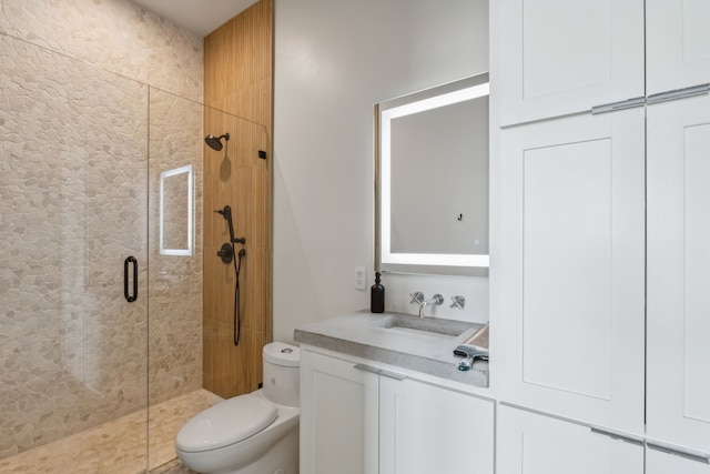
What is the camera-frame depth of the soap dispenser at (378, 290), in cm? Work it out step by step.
Edges: (377, 271), (377, 313)
True span across the view ≈ 20.3 cm
Span in the image = 313 - 271 = 42 px
Focal length ≈ 350 px
Depth = focal length * true span / span in the image = 350 * 20.3 / 42 = 169.2 cm
